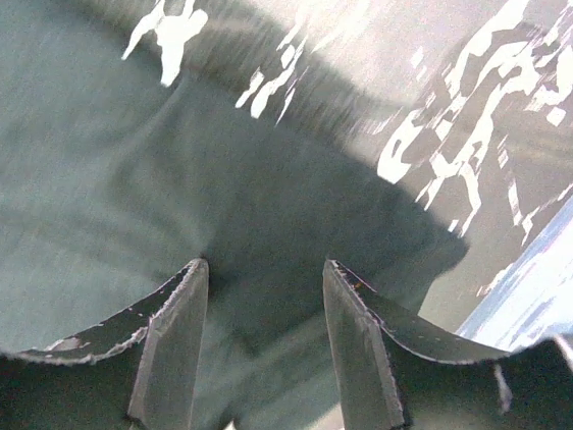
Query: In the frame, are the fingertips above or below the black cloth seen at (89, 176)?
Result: The fingertips appear below the black cloth seen at (89, 176) in the frame.
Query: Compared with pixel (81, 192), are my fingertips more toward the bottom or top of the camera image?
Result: The fingertips are closer to the bottom edge than pixel (81, 192).
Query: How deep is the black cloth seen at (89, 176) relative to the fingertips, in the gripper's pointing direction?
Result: 1.9 cm more.
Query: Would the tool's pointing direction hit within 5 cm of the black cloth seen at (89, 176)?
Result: no
